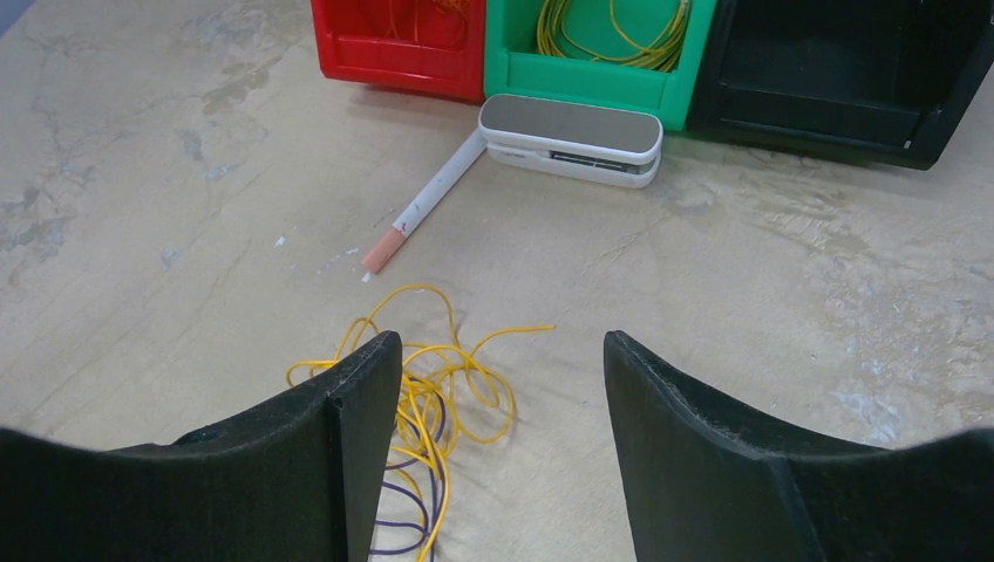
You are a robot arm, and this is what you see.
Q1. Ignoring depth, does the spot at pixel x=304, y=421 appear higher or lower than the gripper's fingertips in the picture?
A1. Lower.

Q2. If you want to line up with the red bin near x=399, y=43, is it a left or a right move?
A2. Left.

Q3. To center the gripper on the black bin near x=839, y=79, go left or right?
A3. Right.

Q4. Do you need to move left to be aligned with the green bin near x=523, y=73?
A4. No.

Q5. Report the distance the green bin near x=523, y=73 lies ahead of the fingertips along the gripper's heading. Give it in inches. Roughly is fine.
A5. 8 inches.

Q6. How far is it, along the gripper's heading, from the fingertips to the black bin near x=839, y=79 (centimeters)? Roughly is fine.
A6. 21 centimeters.

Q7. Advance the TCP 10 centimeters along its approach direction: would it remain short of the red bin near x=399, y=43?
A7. Yes.

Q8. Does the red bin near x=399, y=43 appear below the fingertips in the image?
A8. No.

